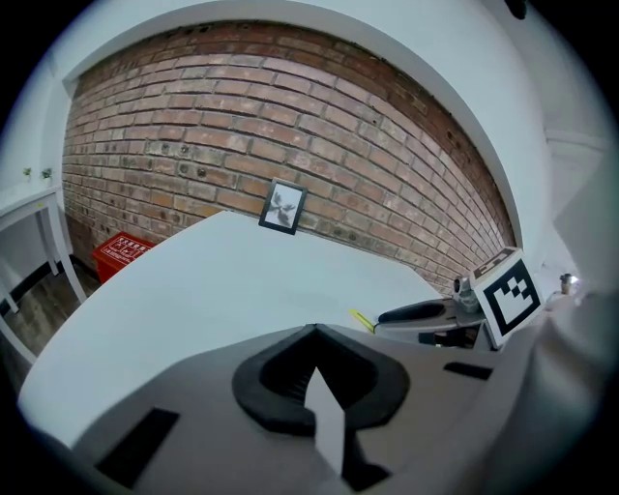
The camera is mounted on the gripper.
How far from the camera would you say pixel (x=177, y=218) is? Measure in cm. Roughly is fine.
~41 cm.

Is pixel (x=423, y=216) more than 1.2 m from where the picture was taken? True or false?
False.

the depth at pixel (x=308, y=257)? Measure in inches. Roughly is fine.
~13 in.

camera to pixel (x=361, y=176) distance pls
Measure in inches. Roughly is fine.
~17 in.

